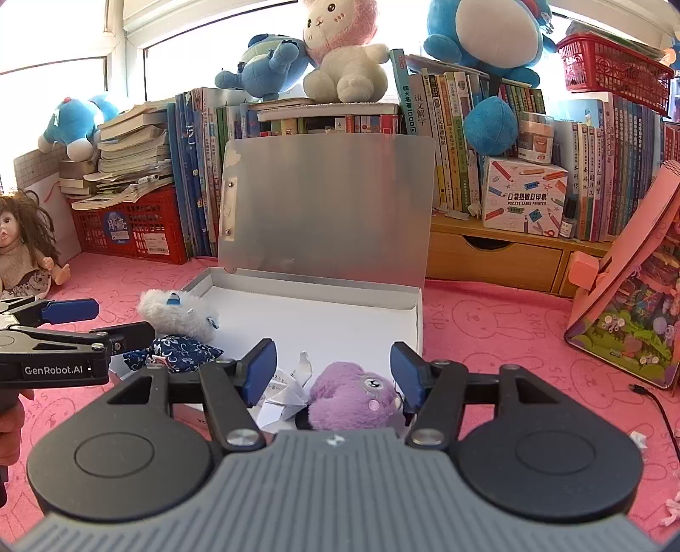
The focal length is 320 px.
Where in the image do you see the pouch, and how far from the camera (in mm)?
(181, 353), 257 mm

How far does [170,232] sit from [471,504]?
56.4 centimetres

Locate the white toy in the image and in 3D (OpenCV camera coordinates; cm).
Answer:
(179, 312), at (-15.5, 4.1, 28.1)

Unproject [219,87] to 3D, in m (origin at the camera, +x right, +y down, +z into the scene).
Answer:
(-0.192, -0.300, 0.430)

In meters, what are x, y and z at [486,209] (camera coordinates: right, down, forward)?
(0.200, -0.082, 0.385)

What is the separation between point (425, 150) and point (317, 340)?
0.862 feet

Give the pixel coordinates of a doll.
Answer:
[24, 251]

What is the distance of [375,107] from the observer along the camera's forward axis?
0.376 metres

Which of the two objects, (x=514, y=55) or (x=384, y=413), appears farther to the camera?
(x=514, y=55)

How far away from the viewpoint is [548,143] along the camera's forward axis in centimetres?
32.7

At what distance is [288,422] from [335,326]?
5.75 inches

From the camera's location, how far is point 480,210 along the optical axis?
1.386 feet

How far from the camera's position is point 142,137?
423mm

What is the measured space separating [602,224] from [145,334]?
1.836 feet

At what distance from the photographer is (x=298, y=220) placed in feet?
1.438

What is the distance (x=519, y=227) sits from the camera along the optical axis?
1.242 ft

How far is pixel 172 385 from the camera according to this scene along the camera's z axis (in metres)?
0.080

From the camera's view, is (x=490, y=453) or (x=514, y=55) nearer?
(x=490, y=453)

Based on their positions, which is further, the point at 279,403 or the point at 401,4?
the point at 401,4

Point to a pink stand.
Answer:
(629, 297)

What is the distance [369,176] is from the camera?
1.290 ft

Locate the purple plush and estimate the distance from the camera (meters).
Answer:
(357, 401), 0.223 meters
